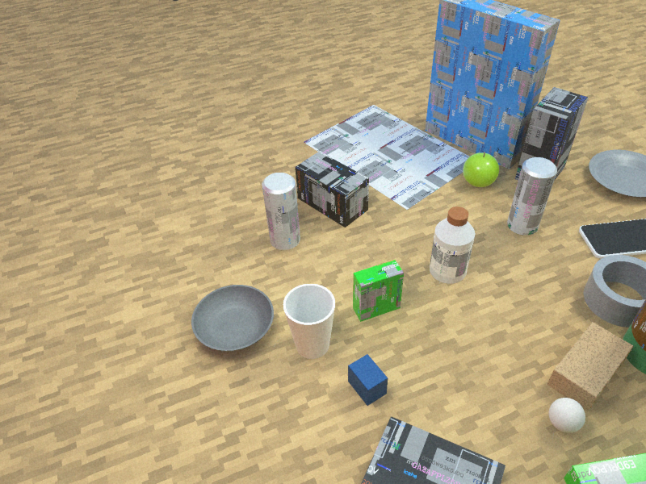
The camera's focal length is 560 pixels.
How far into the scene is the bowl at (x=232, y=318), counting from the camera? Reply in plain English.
The bowl at (x=232, y=318) has a depth from the camera of 0.862 metres.
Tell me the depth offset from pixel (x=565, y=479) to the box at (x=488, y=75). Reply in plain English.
The range offset of the box at (x=488, y=75) beyond pixel (x=565, y=479) is 0.347 metres.
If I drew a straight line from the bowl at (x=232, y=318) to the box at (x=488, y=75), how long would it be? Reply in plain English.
The estimated distance from the box at (x=488, y=75) to the bowl at (x=232, y=318) is 0.628 metres.
